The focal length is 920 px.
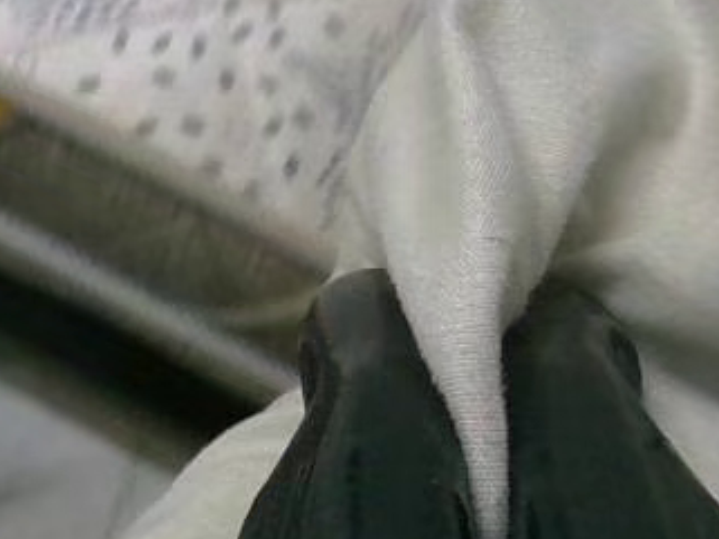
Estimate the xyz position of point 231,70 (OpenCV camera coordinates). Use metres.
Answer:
(-0.051, -0.079, 0.360)

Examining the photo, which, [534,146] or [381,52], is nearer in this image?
[534,146]

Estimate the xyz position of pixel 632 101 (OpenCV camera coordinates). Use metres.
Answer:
(0.027, -0.017, 0.088)

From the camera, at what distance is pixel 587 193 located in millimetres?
86

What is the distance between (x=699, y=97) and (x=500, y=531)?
0.160 ft

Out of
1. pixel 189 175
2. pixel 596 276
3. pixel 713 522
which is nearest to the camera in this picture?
pixel 713 522

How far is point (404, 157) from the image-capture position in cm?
8.3

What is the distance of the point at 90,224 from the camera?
0.40m

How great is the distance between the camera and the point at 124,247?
0.40 m

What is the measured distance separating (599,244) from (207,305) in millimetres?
328

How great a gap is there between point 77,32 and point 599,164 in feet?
1.04

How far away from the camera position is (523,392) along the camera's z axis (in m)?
0.07

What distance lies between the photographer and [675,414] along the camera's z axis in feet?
0.28

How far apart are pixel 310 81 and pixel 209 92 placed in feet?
0.13

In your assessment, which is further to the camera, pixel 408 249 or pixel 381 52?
pixel 381 52

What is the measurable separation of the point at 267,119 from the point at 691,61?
278mm

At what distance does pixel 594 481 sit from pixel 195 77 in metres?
0.32

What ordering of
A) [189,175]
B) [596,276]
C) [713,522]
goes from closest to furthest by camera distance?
[713,522], [596,276], [189,175]

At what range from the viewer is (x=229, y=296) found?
0.39 meters

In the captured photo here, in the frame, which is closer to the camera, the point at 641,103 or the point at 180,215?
the point at 641,103

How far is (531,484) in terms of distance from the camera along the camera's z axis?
0.06 m

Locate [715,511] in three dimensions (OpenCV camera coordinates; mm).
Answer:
(26, 18, 66)

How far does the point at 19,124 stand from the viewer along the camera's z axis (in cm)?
37.1
